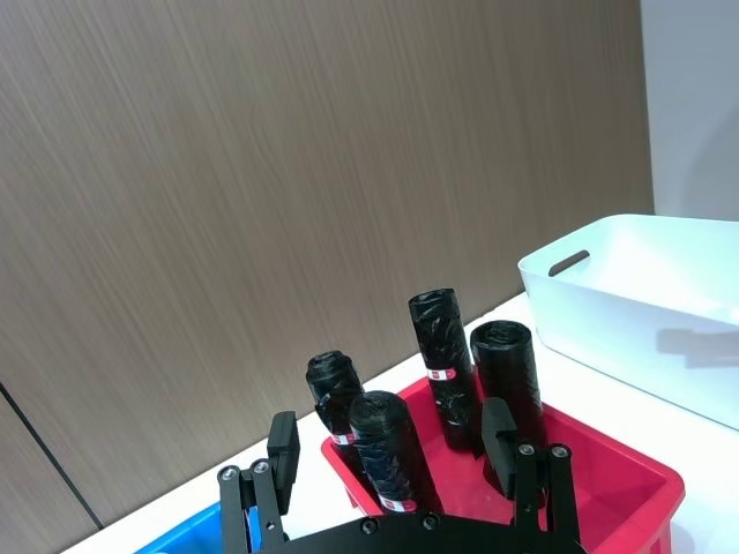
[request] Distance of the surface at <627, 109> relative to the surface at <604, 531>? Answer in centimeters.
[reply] Roughly 69.8 cm in a straight line.
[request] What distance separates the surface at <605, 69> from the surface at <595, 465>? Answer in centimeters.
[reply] About 65.0 cm, straight-line.
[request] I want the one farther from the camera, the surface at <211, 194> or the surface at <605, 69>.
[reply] The surface at <605, 69>, by depth.
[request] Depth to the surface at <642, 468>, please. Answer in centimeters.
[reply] The camera is 30.9 cm from the surface at <642, 468>.
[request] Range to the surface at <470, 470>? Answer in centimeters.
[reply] The depth is 43.1 cm.
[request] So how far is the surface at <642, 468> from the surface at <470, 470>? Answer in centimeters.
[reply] About 16.2 cm apart.
